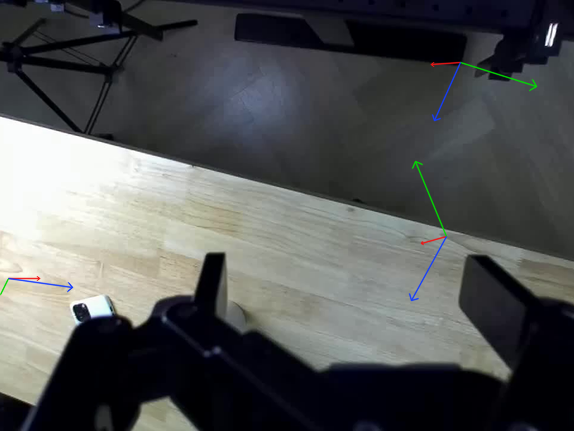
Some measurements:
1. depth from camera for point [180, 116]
Somewhere near 1.32 m.
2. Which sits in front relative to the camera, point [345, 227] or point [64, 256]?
Point [345, 227] is closer to the camera.
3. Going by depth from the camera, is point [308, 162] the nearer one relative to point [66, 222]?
Nope
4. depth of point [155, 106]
It's 1.33 m away.
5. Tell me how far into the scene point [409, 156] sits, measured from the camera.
Roughly 1.21 m.
